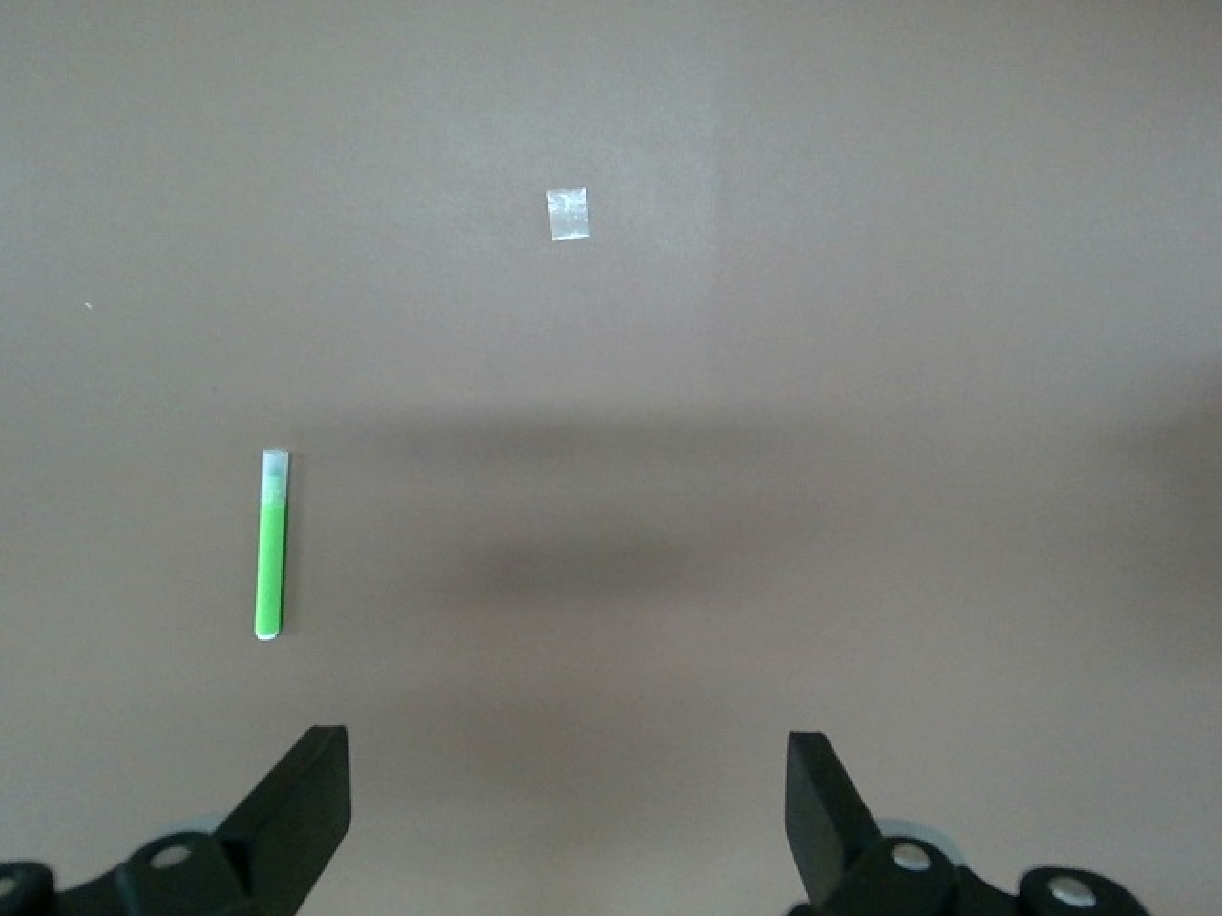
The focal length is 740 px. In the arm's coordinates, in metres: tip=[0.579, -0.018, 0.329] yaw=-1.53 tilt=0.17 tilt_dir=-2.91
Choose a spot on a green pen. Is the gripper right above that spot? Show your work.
Green pen: pixel (270, 546)
Going straight down, the gripper lands at: (584, 432)
Error right in the image ≈ -0.211 m
Error up in the image ≈ -0.071 m
Image right, in the arm's axes = (cos(yaw), sin(yaw)) = (cos(-1.53), sin(-1.53)) = (0.041, -0.999)
Image up, in the arm's axes = (-sin(yaw), cos(yaw)) = (0.999, 0.041)
Move = error right × image right + error up × image up = -0.211 × (0.041, -0.999) + (-0.071) × (0.999, 0.041) = (-0.080, 0.208) m
Goal = tip + move = (0.579, -0.018) + (-0.080, 0.208) = (0.499, 0.190) m
Length of the move = √((-0.080)² + 0.208²) = 0.223 m
Lined up (within 0.02 m)? 0.223 ≥ 0.02, so no
